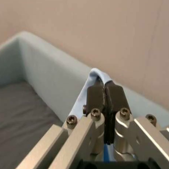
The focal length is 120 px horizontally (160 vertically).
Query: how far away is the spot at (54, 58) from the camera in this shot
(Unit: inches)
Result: Its depth is about 33.9 inches.
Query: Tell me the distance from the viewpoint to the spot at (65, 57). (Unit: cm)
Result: Around 83.8 centimeters.
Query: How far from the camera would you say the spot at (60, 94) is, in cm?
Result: 90.6 centimeters, roughly.
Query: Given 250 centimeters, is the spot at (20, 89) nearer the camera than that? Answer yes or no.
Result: yes
